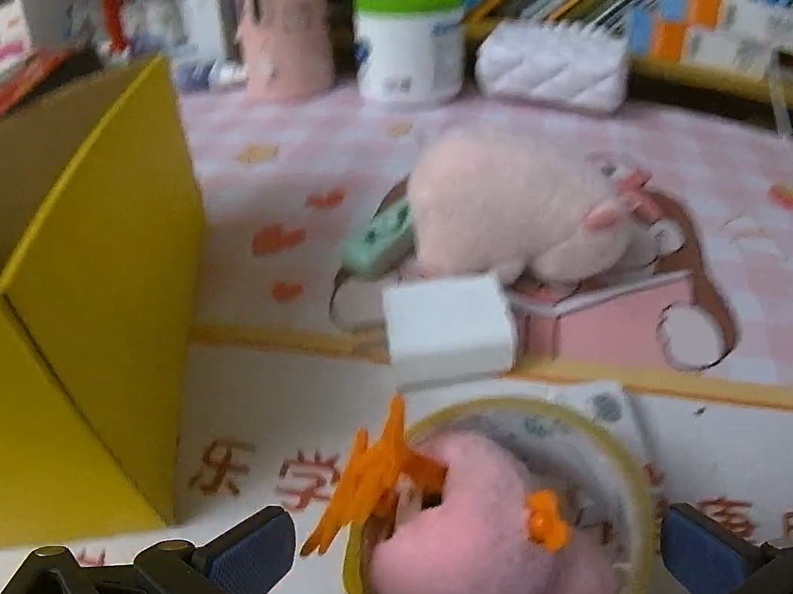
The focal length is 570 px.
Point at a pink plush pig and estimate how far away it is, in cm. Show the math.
Location: (505, 204)
Opposite edges: (408, 196), (628, 220)
Apparent span = sqrt((628 - 408)^2 + (220 - 196)^2) = 221 px
Real span ≈ 10.3 cm
Depth = focal length * real span / apparent span = 570 * 10.3 / 221 = 26.6 cm
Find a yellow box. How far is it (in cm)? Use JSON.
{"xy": [37, 252], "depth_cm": 11.7}
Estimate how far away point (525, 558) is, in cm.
12.8
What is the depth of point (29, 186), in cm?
25.2
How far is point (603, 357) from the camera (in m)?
0.255
